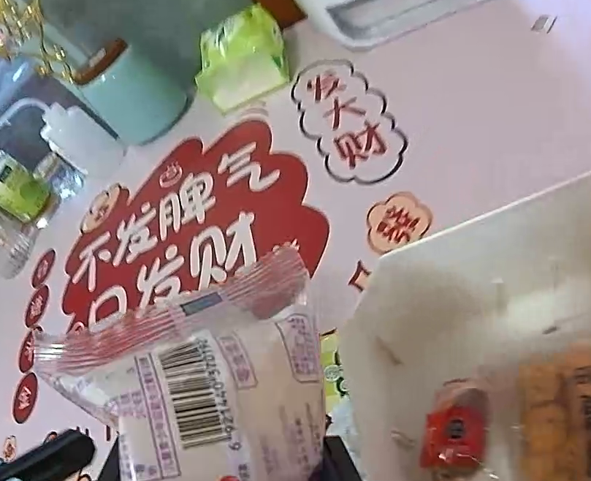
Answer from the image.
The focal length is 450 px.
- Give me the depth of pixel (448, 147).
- ~34.4 centimeters
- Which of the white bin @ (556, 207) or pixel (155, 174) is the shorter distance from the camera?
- The white bin @ (556, 207)
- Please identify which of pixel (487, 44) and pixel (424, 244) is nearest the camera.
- Pixel (424, 244)
